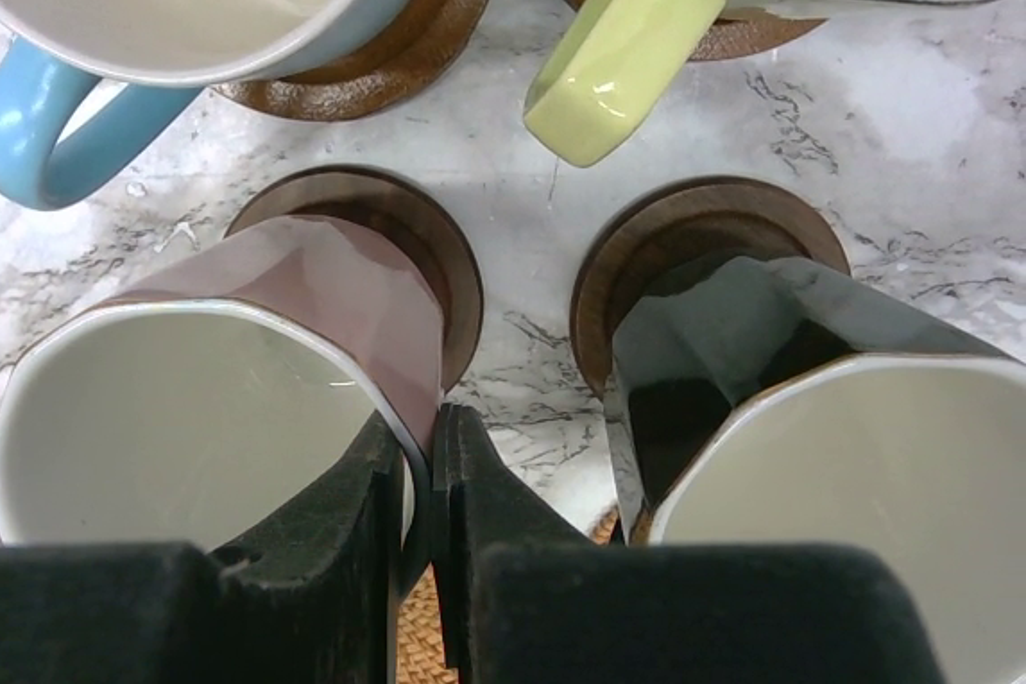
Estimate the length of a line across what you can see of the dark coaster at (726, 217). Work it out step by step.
Actual span ≈ 8.1 cm
Edge pixels: (570, 321), (808, 205)
Span in the image = √((808 - 570)² + (321 - 205)²) = 265 px
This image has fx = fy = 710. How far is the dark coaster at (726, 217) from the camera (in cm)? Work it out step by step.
Distance = focal length × actual span / span in the image = 710 × 8.1 / 265 = 21.7 cm
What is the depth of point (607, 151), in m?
0.118
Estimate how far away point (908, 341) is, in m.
0.117
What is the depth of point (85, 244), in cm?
23.6
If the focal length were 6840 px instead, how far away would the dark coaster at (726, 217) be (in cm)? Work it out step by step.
Distance = focal length × actual span / span in the image = 6840 × 8.1 / 265 = 209.1 cm
